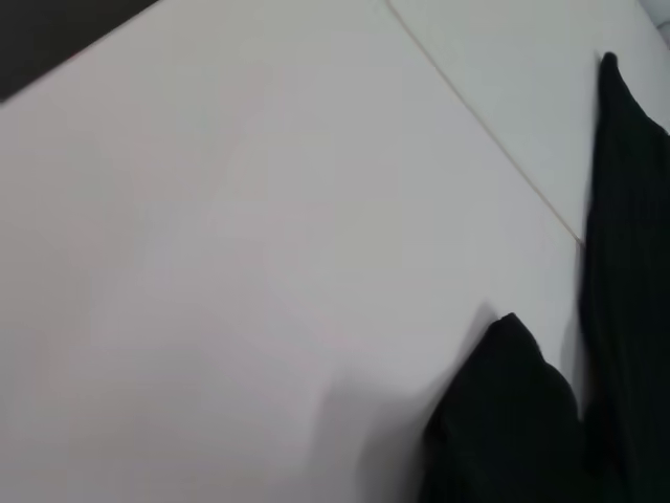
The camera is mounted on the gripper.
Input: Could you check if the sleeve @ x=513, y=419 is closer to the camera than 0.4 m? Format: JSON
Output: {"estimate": true}
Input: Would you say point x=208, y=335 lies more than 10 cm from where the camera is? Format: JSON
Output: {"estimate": true}
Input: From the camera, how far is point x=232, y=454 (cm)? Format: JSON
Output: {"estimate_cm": 17.8}
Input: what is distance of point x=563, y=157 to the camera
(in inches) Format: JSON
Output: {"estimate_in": 17.3}
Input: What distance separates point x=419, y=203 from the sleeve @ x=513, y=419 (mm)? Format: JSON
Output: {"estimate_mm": 104}
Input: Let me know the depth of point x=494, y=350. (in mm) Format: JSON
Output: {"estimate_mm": 287}
